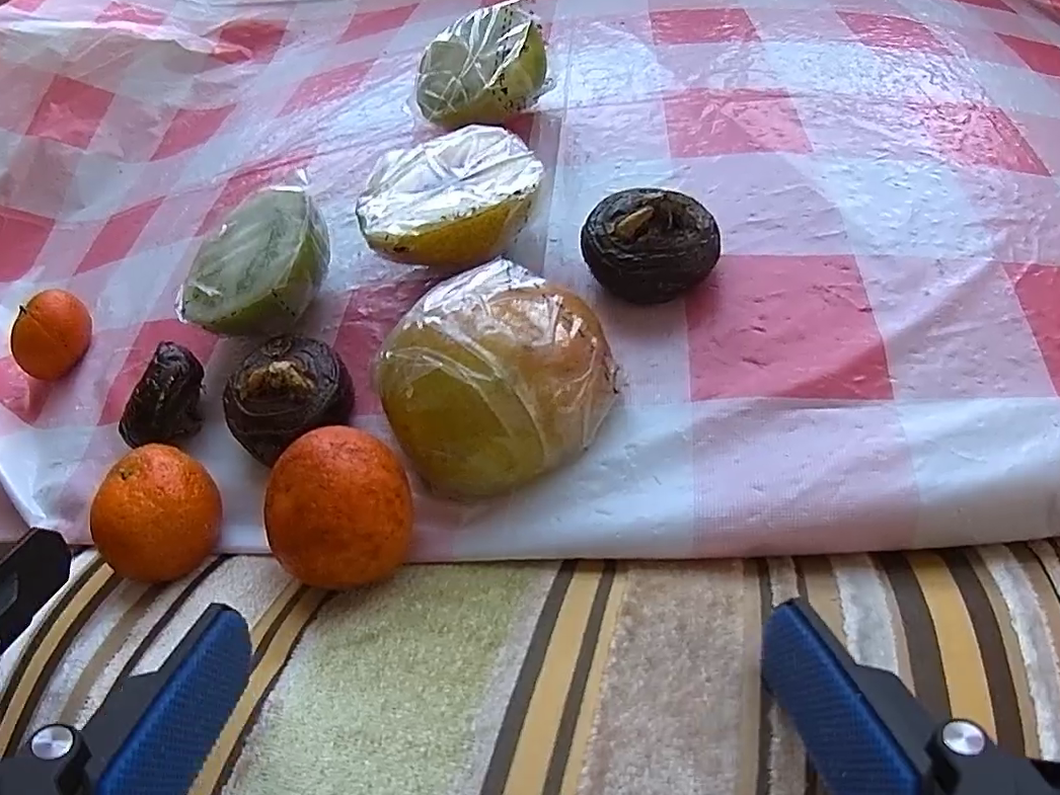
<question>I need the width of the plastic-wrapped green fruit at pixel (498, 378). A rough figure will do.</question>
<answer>Approx. 6 cm</answer>
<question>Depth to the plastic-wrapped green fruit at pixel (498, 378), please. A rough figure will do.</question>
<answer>Approx. 14 cm</answer>
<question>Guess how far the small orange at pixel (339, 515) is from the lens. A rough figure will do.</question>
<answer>Approx. 13 cm</answer>
